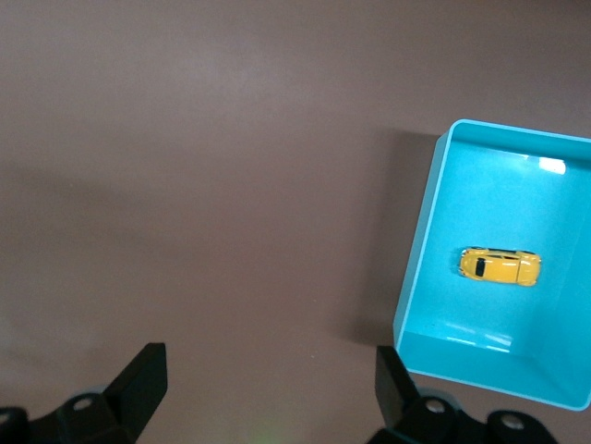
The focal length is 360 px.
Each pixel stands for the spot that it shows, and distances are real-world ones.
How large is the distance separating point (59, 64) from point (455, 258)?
2.280 feet

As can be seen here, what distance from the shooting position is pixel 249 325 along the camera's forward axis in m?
0.593

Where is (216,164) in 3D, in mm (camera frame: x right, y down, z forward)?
(-127, -93, 560)

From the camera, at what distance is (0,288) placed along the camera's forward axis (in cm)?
65.4

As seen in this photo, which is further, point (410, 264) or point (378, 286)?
point (378, 286)

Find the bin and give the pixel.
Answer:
[416,268]

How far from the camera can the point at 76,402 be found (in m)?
0.105

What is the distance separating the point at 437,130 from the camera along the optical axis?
507 mm

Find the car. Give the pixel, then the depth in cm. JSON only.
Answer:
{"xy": [499, 266], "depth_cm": 49.5}

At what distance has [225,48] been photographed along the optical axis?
0.532 metres

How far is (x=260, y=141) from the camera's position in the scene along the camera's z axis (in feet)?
1.788

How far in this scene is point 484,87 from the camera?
0.489 metres

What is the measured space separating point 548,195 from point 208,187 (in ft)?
1.639

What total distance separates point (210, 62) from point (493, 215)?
0.476m

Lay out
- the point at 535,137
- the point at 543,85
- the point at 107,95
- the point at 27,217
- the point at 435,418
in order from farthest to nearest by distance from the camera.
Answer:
1. the point at 27,217
2. the point at 107,95
3. the point at 543,85
4. the point at 535,137
5. the point at 435,418

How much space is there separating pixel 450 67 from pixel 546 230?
10.58 inches

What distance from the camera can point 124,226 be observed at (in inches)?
23.58

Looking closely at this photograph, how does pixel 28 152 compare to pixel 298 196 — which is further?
pixel 28 152

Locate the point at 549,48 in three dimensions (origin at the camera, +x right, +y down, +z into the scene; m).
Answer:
(0.335, -0.232, 0.471)
